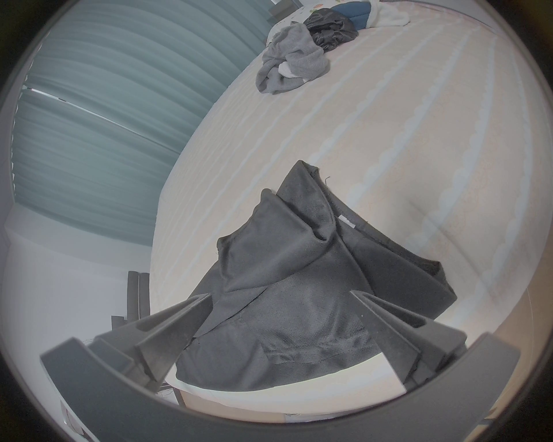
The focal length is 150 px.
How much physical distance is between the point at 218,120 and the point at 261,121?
42.8cm

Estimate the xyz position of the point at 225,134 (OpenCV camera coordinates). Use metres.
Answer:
(-0.172, -0.294, 0.444)

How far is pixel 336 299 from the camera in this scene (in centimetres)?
12.4

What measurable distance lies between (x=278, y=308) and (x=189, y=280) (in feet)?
0.951

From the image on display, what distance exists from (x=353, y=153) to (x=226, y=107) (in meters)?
0.717

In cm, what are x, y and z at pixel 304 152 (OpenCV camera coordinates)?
(4.1, -10.2, 20.9)

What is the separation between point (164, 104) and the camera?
905 mm

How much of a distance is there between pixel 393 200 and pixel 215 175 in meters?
0.403

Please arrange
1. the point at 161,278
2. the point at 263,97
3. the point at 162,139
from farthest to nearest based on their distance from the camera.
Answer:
1. the point at 162,139
2. the point at 161,278
3. the point at 263,97

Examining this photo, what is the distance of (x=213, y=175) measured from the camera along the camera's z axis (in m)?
0.396

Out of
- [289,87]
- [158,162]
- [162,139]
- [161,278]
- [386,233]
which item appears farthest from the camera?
[158,162]

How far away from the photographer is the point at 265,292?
18.2cm

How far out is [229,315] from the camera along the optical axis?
0.206m

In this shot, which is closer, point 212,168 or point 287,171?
point 287,171

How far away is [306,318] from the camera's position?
0.135m

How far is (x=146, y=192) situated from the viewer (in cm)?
139.8

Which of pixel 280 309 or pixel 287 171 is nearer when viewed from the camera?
pixel 280 309

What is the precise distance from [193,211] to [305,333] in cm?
44.0

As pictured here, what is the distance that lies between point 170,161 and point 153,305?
4.513ft

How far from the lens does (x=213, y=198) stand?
0.353 m

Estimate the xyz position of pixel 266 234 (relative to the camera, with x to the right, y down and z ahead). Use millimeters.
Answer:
(-13, 18, 202)

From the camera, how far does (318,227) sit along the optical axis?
0.158 m

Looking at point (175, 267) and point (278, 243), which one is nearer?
point (278, 243)
